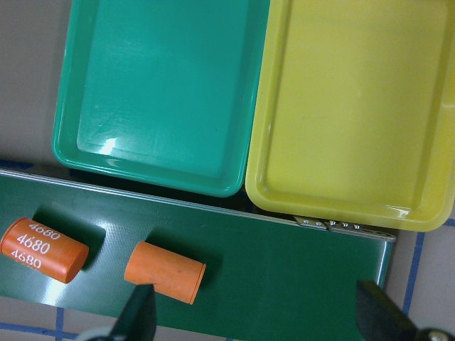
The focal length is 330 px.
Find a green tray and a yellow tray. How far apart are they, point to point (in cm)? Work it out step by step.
Green tray: pixel (160, 74), depth ≈ 43.4 cm
Yellow tray: pixel (352, 138), depth ≈ 43.6 cm
Difference in the image plane ≈ 26.7 cm
Depth difference = 43.6 - 43.4 = 0.2 cm
Distance = √(difference in the image plane² + depth difference²) = √(26.7² + 0.2²) = 26.7 cm
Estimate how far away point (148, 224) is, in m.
0.387
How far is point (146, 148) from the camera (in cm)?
44.4
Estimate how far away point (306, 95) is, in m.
0.431
